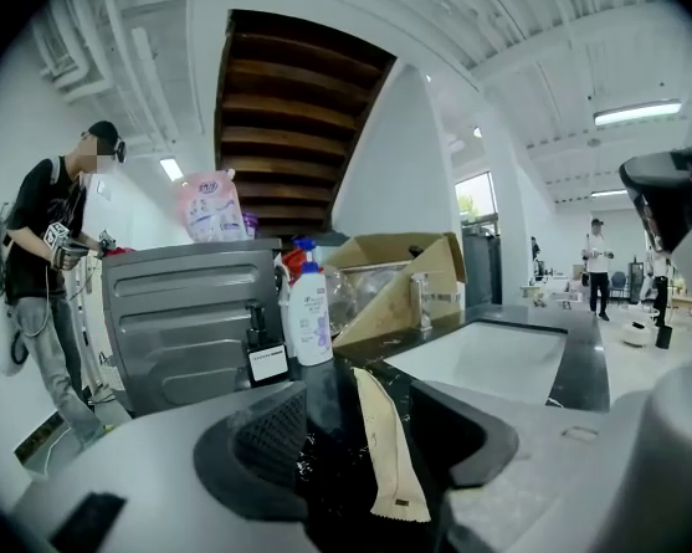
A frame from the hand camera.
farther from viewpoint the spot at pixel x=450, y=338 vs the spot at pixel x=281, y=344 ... the spot at pixel x=450, y=338
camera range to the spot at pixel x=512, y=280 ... 1.31 metres
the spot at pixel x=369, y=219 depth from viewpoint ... 1.81 metres
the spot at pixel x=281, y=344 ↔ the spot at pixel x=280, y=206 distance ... 2.20 metres
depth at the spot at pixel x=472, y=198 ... 3.69 metres
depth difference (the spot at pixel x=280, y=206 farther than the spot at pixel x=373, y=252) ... 1.16 metres
